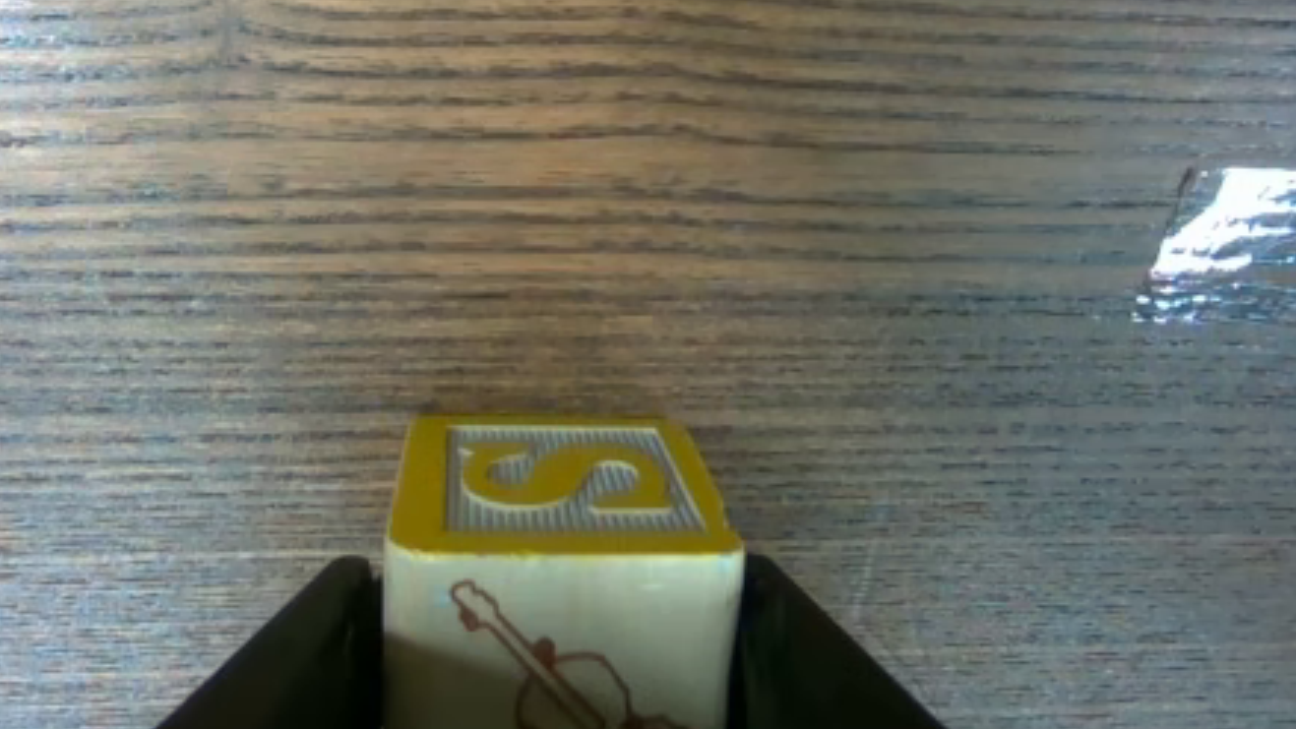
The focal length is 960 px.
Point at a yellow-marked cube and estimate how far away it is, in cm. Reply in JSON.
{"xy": [562, 588], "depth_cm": 7.7}
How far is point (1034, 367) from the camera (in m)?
0.109
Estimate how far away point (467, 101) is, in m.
0.098
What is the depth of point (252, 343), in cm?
10.2
